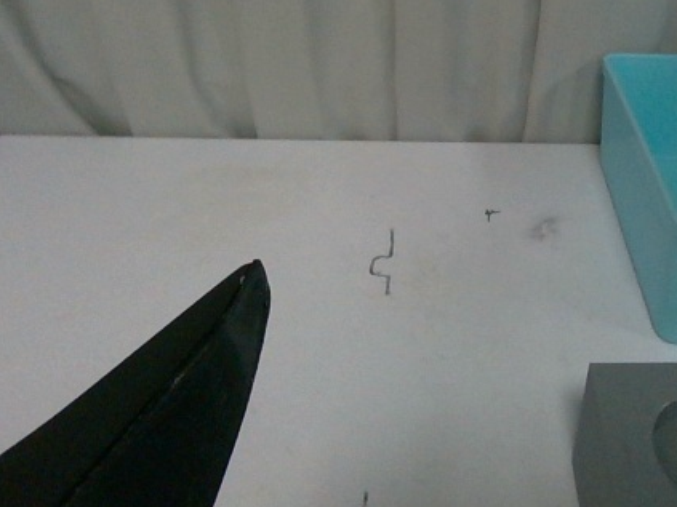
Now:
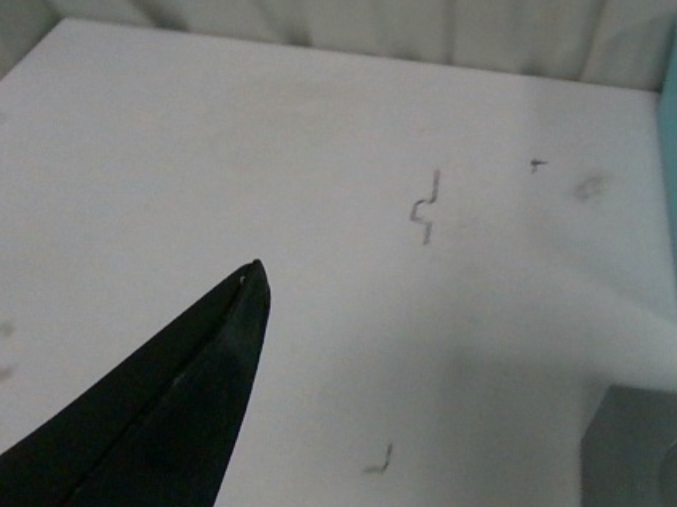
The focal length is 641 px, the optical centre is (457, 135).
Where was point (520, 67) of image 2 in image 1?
[464, 135]
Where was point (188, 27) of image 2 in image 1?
[131, 132]
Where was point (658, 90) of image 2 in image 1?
[597, 141]
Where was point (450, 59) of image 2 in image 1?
[396, 135]
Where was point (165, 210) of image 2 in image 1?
[108, 294]
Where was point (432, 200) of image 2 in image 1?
[390, 255]
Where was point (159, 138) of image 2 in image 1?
[101, 229]
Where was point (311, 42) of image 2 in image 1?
[258, 133]
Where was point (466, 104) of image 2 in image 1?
[415, 171]
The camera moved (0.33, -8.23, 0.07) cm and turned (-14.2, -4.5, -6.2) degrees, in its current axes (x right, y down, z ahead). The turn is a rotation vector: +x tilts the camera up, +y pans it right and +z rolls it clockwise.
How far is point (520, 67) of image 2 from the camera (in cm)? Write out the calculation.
In image 1: (464, 135)
Lens distortion: small
Corrected for the turn = (464, 135) rotated by (14.2, 4.5, 6.2) degrees = (524, -24)
Disparity in y = -24 - 67 = -91 px
Pixels from centre = -24 - 135 = -159 px
Depth = (focal length * move down - pixels from centre * move ahead) / disparity = (641 * (-8.23) - (-159) * 0.07) / (-91) = (-5275.43 - (-11.13)) / (-91) = -5264.3 / (-91) = 57.8 cm
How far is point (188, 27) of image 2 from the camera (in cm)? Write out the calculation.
In image 1: (131, 132)
Lens distortion: small
Corrected for the turn = (131, 132) rotated by (14.2, 4.5, 6.2) degrees = (192, -60)
Disparity in y = -60 - 27 = -87 px
Pixels from centre = -60 - 135 = -195 px
Depth = (focal length * move down - pixels from centre * move ahead) / disparity = (641 * (-8.23) - (-195) * 0.07) / (-87) = (-5275.43 - (-13.65)) / (-87) = -5261.78 / (-87) = 60.5 cm
